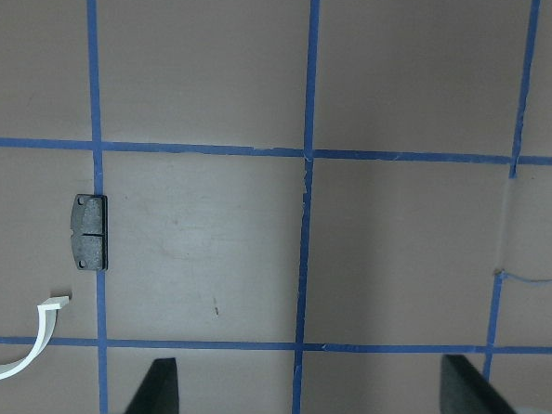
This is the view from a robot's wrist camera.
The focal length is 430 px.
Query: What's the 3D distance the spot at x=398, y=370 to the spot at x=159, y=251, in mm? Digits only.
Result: 332
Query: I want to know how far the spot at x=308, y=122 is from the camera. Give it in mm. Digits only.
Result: 489
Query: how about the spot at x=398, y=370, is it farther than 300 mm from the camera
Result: Yes.
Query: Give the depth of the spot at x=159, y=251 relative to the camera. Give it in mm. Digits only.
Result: 506
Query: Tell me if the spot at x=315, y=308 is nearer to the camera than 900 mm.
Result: Yes.
